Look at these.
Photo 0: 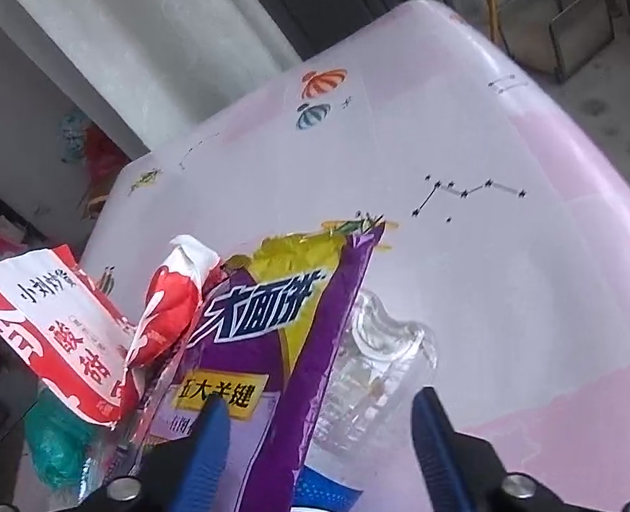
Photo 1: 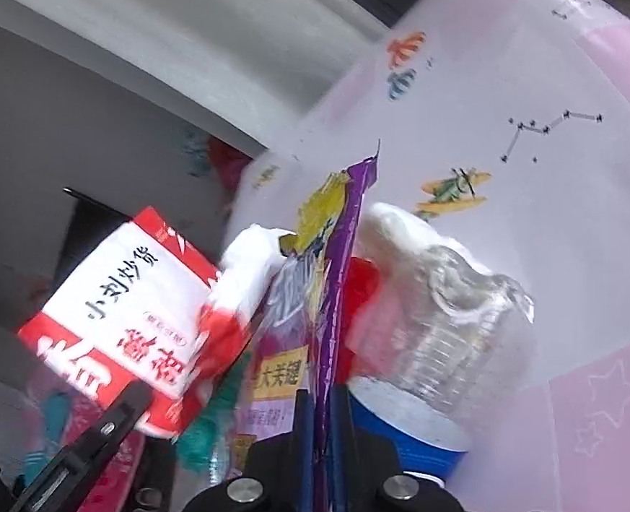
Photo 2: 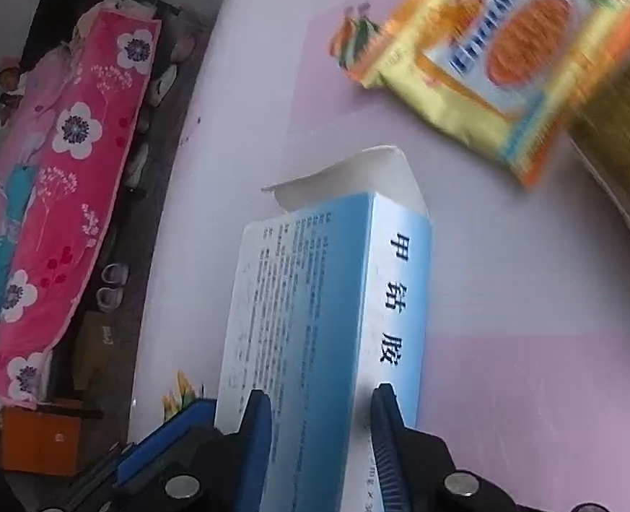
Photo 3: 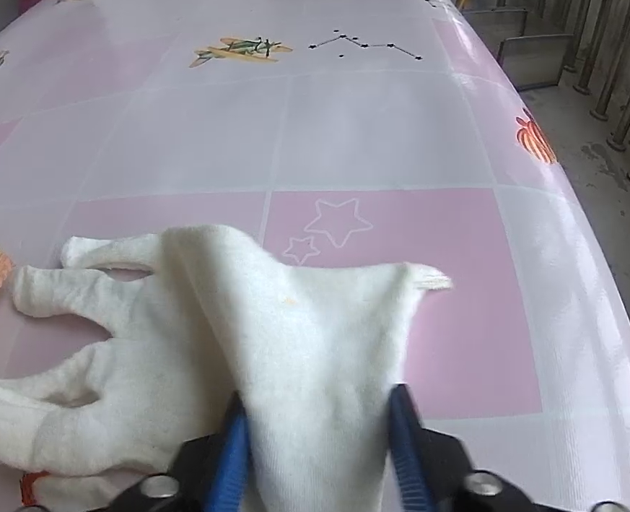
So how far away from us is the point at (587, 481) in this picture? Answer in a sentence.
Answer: It's roughly 104 mm from the lens.
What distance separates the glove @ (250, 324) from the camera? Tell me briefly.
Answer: Somewhere near 124 mm.
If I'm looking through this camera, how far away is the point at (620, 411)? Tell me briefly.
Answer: Roughly 118 mm from the viewpoint.
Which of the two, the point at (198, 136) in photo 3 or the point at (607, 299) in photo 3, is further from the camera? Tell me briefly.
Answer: Farther: the point at (198, 136) in photo 3
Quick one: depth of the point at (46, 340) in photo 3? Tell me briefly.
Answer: Depth: 147 mm.
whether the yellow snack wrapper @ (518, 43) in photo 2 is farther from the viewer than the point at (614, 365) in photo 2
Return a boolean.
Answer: true
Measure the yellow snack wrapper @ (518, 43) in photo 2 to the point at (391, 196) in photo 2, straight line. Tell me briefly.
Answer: Close to 74 mm.
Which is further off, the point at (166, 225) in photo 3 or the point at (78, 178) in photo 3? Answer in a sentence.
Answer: The point at (78, 178) in photo 3 is farther.
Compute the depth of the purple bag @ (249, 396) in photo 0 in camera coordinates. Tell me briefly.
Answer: About 159 mm.
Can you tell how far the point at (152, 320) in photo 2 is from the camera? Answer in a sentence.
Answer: I'd estimate 309 mm.
